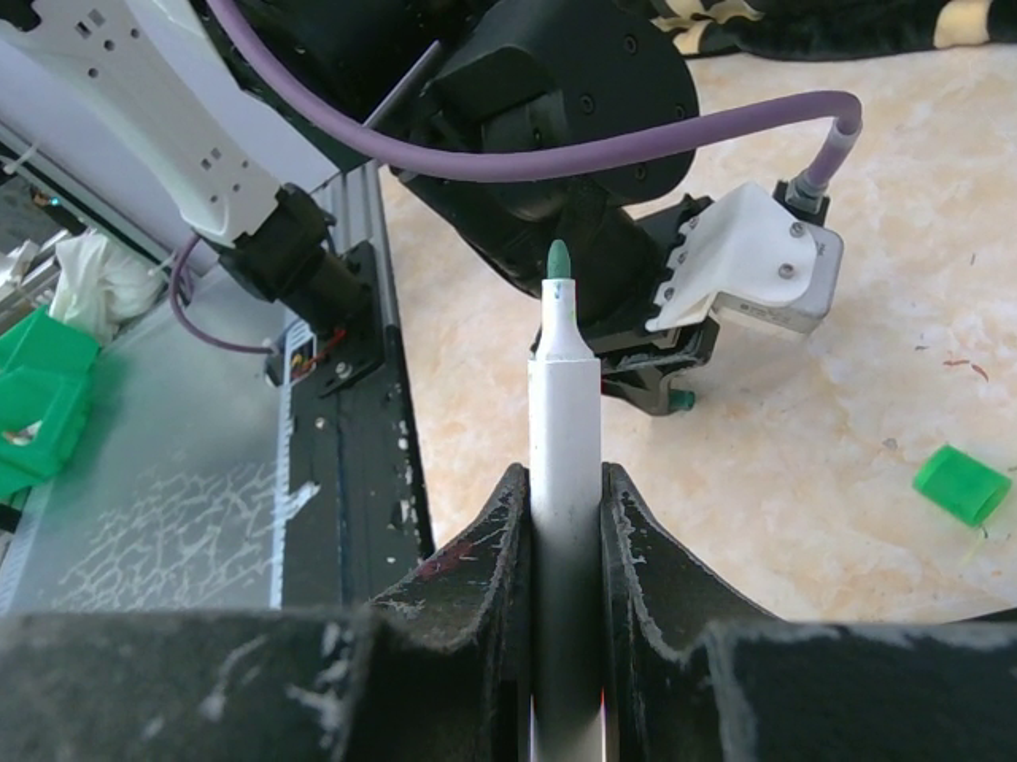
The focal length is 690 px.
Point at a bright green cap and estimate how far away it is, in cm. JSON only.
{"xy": [958, 483], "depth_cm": 29.9}
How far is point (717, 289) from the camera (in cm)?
25.9
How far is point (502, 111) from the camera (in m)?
0.23
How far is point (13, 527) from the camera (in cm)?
74.3
